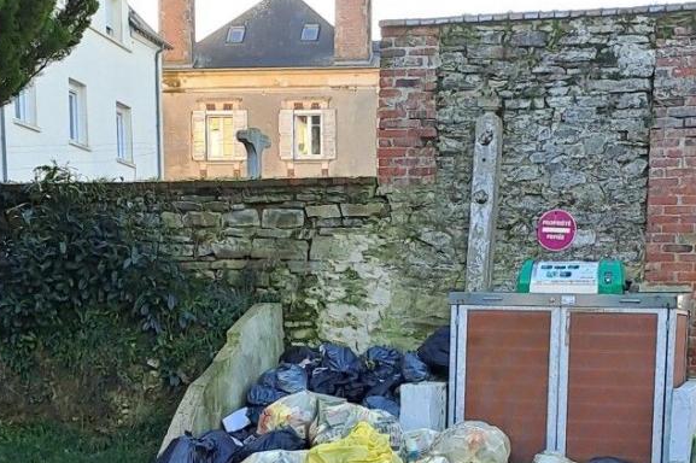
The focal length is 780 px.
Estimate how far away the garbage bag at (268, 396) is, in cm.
529.7
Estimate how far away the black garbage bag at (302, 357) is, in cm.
579.7
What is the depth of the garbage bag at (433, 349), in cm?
534.8
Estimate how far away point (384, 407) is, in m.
5.109
